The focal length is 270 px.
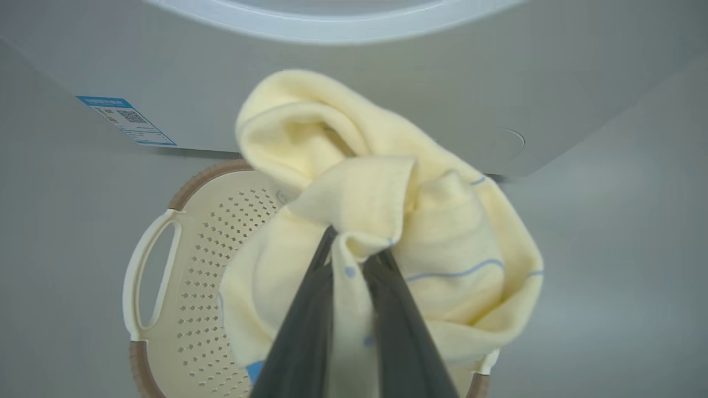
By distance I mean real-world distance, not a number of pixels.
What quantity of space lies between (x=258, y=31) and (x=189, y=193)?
168 millimetres

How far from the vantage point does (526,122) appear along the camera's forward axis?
269 millimetres

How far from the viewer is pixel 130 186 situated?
42.7 centimetres

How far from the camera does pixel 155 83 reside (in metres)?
0.276

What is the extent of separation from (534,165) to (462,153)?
101 mm

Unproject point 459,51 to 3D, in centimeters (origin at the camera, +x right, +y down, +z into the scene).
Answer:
(8.4, -11.0, 20.2)

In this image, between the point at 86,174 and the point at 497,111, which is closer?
the point at 497,111

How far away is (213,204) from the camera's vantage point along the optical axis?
304 millimetres

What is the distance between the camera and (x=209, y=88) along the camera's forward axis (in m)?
0.276

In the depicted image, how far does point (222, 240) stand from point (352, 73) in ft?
0.818

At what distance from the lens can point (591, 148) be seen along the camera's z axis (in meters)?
0.474

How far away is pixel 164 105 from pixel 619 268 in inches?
26.96

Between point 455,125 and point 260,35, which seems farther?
point 455,125

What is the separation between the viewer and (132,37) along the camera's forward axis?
219 millimetres

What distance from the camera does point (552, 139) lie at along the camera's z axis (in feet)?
0.955

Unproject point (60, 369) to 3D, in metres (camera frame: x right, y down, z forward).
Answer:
(-0.394, 0.238, 0.342)

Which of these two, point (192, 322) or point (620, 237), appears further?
point (620, 237)

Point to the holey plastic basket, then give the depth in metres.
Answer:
[204,259], 0.313 metres
